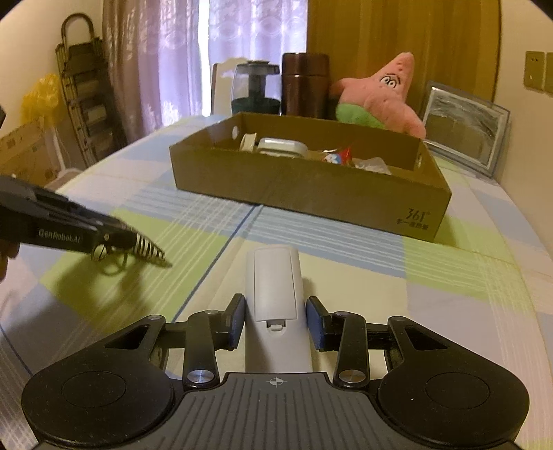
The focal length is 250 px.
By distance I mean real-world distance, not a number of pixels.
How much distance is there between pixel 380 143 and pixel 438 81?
31.1 centimetres

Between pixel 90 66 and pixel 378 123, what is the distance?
7.538ft

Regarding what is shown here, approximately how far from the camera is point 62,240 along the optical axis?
12.3 cm

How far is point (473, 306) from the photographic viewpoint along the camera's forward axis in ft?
0.596

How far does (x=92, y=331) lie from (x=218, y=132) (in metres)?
0.345

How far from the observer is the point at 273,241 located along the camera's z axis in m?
0.253

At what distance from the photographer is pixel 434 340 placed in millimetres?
68

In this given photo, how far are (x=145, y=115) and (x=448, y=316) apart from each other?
7.035ft

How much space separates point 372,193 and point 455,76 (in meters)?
0.522

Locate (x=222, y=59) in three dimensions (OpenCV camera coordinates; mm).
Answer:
(-331, -1105, 1291)

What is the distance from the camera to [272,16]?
3.530 ft

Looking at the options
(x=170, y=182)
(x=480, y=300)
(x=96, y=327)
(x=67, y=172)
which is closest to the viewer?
(x=96, y=327)

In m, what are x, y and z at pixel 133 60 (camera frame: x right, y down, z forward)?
(-1.078, -1.349, 1.386)

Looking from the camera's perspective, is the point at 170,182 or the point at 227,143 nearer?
the point at 170,182

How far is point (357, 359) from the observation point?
0.064m

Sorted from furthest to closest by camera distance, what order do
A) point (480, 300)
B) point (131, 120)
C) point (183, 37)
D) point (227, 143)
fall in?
1. point (131, 120)
2. point (183, 37)
3. point (227, 143)
4. point (480, 300)

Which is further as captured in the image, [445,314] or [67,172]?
[67,172]

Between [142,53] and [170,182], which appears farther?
[142,53]

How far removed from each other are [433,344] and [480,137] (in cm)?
58.4

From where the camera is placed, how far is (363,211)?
0.262 metres

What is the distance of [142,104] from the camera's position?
1600 mm

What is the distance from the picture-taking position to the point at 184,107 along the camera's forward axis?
1545 millimetres

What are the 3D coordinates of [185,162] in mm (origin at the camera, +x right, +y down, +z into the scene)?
(-115, -97, 303)
